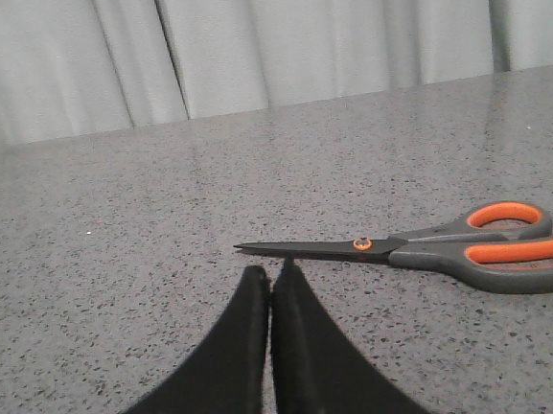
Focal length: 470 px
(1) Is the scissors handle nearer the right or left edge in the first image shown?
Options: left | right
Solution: right
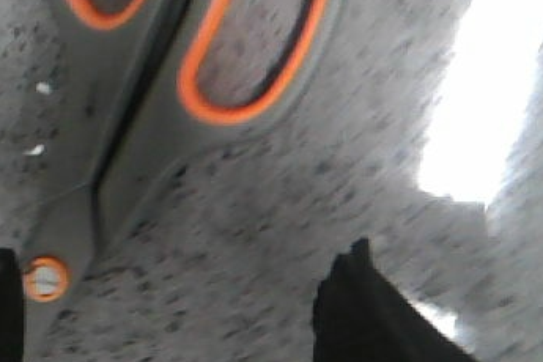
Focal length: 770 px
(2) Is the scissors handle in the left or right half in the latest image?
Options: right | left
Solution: left
